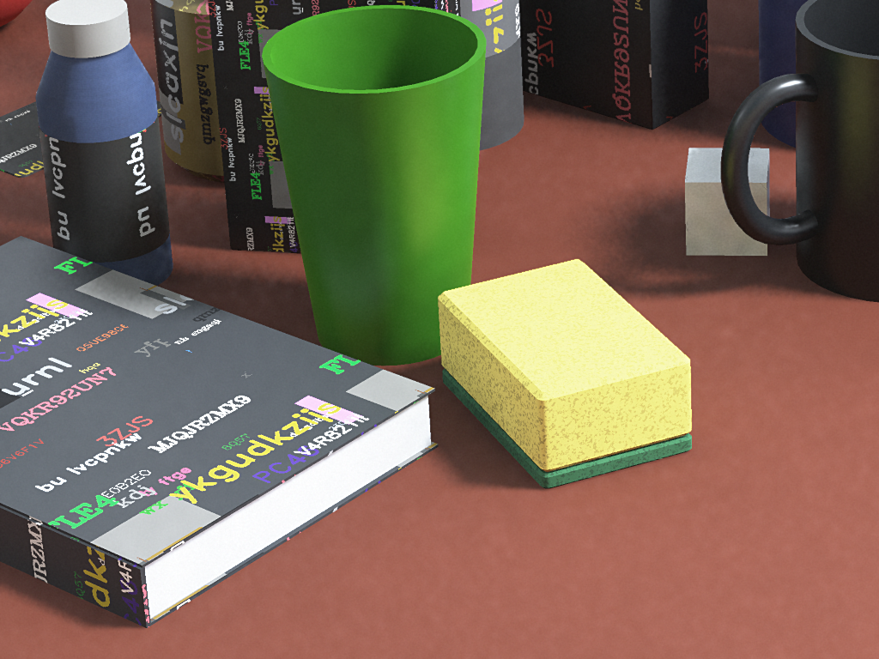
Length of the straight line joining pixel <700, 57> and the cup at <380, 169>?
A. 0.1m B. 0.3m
B
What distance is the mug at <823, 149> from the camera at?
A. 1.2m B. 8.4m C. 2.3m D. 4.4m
A
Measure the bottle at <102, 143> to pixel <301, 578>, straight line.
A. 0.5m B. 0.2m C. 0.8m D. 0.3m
B
